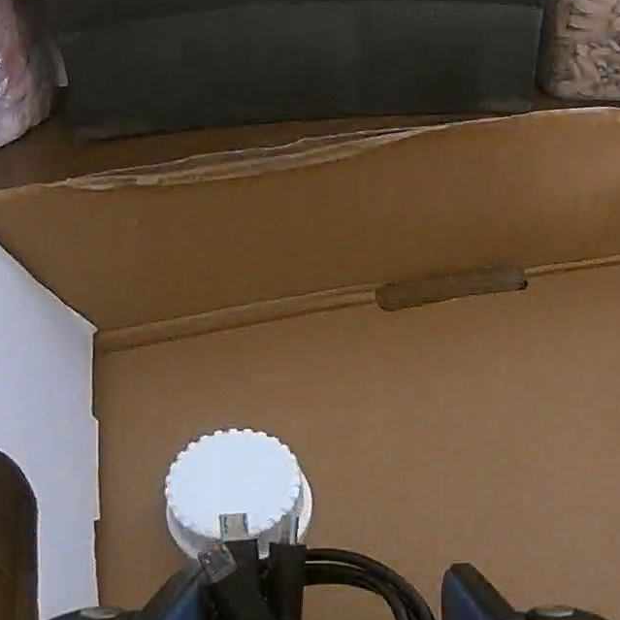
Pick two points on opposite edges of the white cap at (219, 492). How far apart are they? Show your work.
Real span ~ 3.9 cm
Opposite edges: (165, 496), (309, 488)
Span in pixels = sqrt((309 - 165)**2 + (496 - 488)**2) = 144 px
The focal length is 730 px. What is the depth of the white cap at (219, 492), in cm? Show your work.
Distance = focal length * real span / span in pixels = 730 * 3.9 / 144 = 19.8 cm
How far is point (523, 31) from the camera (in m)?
0.340
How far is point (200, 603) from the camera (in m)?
0.132
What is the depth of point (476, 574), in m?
0.132
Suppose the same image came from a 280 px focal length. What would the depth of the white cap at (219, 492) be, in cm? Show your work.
Distance = focal length * real span / span in pixels = 280 * 3.9 / 144 = 7.6 cm
